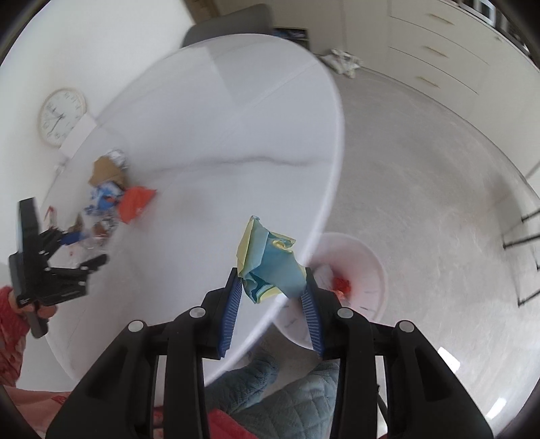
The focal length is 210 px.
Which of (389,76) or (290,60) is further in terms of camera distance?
(389,76)

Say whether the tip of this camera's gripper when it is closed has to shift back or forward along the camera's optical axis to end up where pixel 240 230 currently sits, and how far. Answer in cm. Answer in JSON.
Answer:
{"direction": "forward", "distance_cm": 10.4}

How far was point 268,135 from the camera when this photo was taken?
0.908 ft

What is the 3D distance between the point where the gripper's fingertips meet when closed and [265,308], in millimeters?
85

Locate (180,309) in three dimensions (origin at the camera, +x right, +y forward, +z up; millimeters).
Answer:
(-107, 216, -103)

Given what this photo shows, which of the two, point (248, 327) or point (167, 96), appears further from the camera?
point (167, 96)

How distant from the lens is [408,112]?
110.1 cm

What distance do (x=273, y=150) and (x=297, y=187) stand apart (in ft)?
0.22

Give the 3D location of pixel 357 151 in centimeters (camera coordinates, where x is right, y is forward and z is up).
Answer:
(51.1, 108.4, 41.5)

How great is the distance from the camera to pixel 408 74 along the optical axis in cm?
105.7

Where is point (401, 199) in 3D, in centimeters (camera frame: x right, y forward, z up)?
(68.5, 92.9, 12.2)

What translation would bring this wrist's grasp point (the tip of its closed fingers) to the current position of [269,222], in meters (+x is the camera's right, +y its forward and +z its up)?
(-0.001, 0.100, 0.037)

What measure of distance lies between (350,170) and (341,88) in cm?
81.5

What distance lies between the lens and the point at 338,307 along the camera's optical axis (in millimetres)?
81

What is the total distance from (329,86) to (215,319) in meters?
0.37

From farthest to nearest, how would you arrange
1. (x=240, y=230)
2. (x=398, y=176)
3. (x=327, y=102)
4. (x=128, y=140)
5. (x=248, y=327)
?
(x=398, y=176), (x=128, y=140), (x=327, y=102), (x=240, y=230), (x=248, y=327)

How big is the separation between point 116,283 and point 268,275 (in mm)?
287

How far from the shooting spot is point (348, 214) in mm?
972

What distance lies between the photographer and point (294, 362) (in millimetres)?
787

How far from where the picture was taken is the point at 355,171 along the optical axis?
1.05 m

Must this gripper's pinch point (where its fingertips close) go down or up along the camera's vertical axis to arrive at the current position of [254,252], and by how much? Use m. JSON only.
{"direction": "up", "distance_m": 0.020}

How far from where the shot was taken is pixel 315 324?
3.04 inches

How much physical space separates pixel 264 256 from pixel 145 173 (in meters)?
0.32

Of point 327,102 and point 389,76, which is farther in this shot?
point 389,76

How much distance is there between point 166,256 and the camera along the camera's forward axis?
0.24 m

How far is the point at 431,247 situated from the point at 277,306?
1.01 m

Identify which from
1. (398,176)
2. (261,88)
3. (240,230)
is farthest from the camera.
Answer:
(398,176)
